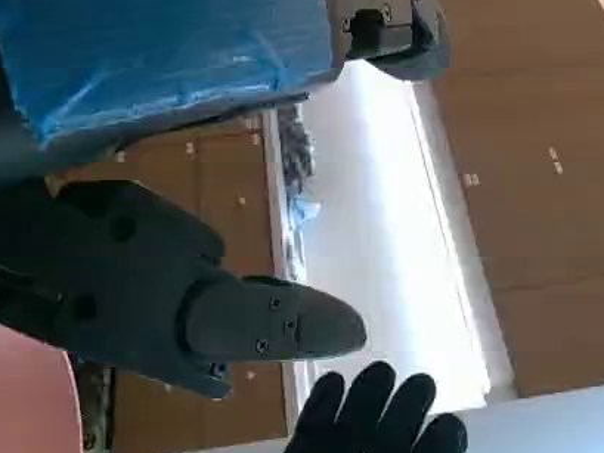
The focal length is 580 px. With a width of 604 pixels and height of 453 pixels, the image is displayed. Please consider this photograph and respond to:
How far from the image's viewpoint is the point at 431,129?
7.192 ft

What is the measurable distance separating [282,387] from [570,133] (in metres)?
1.327

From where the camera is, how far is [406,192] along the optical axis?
7.577 feet

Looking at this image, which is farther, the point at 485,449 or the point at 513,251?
the point at 513,251

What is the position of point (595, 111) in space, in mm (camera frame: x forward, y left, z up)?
(2026, -1076, 422)

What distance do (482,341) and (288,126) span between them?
1216mm

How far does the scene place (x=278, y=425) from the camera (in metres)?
1.708

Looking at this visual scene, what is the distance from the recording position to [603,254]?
5.803ft

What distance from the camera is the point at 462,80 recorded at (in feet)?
7.120

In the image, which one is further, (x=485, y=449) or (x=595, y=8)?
(x=595, y=8)

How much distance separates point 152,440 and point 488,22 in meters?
1.961

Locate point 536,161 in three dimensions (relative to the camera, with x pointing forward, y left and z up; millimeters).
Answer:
(1964, -823, 227)

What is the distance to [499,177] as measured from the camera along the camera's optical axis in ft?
6.410

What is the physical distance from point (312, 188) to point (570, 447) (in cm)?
157.2

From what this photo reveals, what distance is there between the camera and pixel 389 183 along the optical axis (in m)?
2.344

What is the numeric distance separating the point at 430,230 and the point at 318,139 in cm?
65.1

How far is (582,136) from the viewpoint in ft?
6.517

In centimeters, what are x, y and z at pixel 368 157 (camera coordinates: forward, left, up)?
(242.2, -28.2, 29.2)

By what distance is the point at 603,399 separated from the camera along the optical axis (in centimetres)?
99.9

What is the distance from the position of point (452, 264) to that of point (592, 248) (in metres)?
0.452

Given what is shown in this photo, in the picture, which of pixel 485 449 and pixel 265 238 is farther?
pixel 265 238
